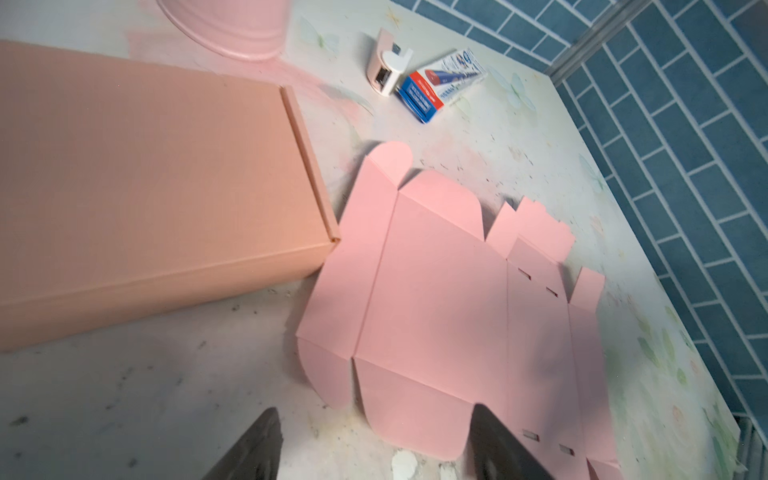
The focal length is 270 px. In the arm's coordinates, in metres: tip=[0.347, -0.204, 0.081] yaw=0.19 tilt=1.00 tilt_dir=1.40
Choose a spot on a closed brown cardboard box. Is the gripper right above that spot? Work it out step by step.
Closed brown cardboard box: pixel (145, 187)
Going straight down, the gripper lands at: (308, 412)
Gap right in the image ~ -0.091 m
Gap up in the image ~ 0.083 m
Image right, in the arm's axes = (cos(yaw), sin(yaw)) = (cos(0.19), sin(0.19)) = (0.982, 0.189)
Image up, in the arm's axes = (-sin(yaw), cos(yaw)) = (-0.189, 0.982)
Move = gap right * image right + gap up * image up = -0.091 * (0.982, 0.189) + 0.083 * (-0.189, 0.982) = (-0.105, 0.064) m
Target = tip + move = (0.347, -0.204) + (-0.105, 0.064) = (0.242, -0.140) m
Length of the move = sqrt((-0.105)**2 + 0.064**2) = 0.123 m
Lined up (within 0.02 m)? 0.123 >= 0.02, so no
